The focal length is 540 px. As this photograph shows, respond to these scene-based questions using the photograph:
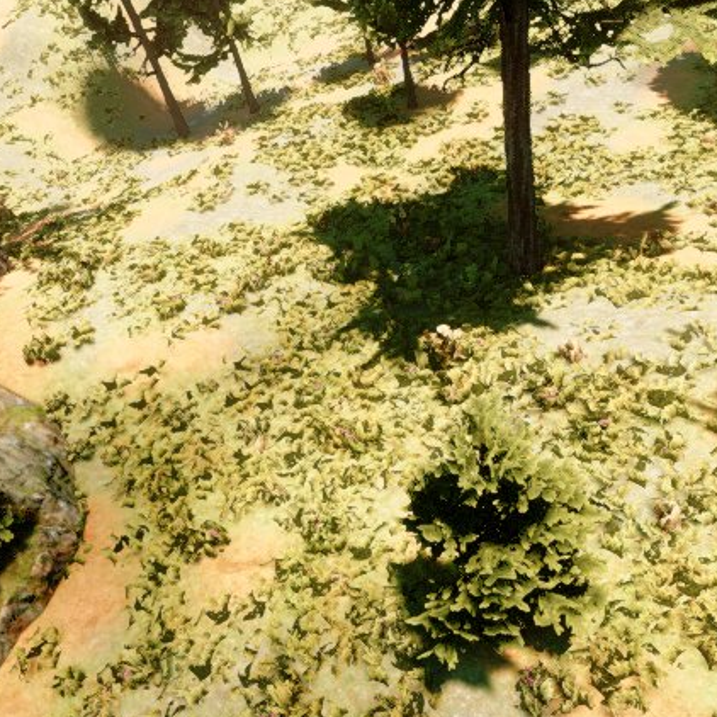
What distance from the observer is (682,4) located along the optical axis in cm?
908

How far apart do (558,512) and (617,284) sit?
709 cm

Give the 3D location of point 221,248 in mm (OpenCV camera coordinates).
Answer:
(-3374, -2585, 13421)

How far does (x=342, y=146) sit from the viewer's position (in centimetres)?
1762

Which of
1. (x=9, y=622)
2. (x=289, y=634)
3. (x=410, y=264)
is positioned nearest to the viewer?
(x=289, y=634)

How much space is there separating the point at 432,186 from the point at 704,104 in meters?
8.08

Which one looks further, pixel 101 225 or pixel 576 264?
pixel 101 225

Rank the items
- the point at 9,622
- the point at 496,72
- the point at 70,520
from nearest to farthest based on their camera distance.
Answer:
1. the point at 9,622
2. the point at 70,520
3. the point at 496,72

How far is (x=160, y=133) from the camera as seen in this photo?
25.4 metres

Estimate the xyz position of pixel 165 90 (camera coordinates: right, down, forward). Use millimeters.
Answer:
(-8206, -11052, 23834)

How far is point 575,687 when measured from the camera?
5549mm

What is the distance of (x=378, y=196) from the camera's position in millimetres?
15501

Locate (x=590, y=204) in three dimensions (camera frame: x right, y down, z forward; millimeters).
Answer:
(5298, -3439, 13668)

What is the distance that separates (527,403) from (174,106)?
2189 centimetres

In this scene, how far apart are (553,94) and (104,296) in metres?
14.6

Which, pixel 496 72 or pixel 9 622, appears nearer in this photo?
pixel 9 622

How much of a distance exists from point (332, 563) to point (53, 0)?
29.0m

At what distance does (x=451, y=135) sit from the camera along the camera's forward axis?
17.6 meters

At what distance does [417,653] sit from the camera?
20.3 ft

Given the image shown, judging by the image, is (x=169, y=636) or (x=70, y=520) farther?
(x=70, y=520)

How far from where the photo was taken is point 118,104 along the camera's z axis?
25403mm

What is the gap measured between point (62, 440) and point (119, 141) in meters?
19.0

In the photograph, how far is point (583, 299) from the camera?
10.4 metres
